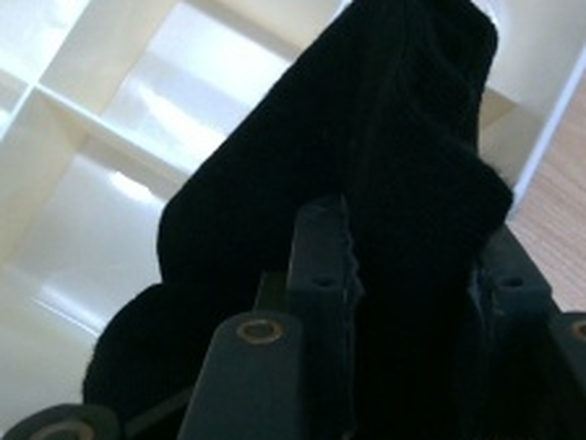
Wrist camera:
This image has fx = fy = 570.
Operator: Estimate how far from the lens pixel (19, 63) is. Report lengths in cm. Leave out the unit.
Robot: 19.7
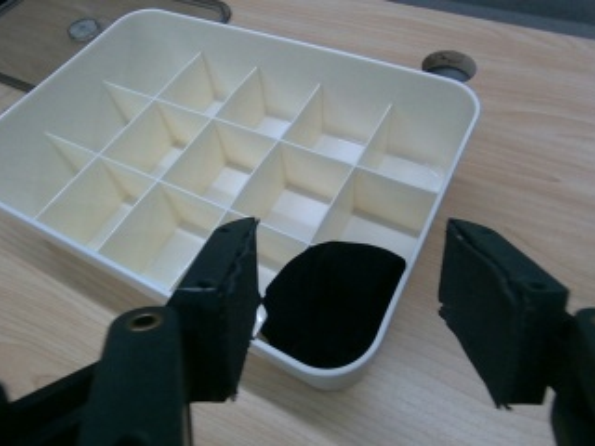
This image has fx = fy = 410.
Operator: Estimate how far from the lens pixel (23, 242) is. Report lengths in cm. Leave out the unit.
Robot: 32.1
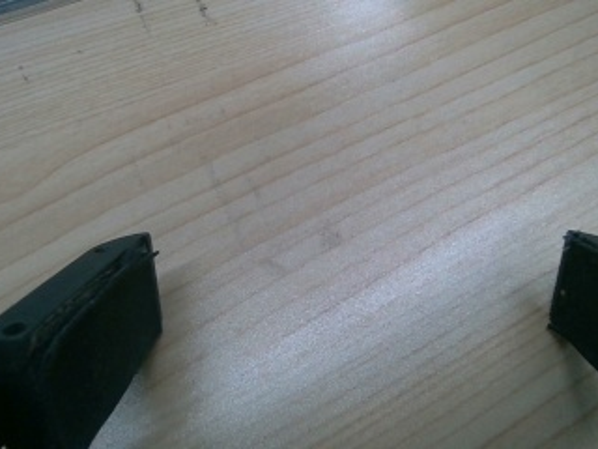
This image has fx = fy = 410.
Operator: Estimate how far from the lens pixel (526, 231) is. Report lengths in cm. Leave out the unit.
Robot: 10.5
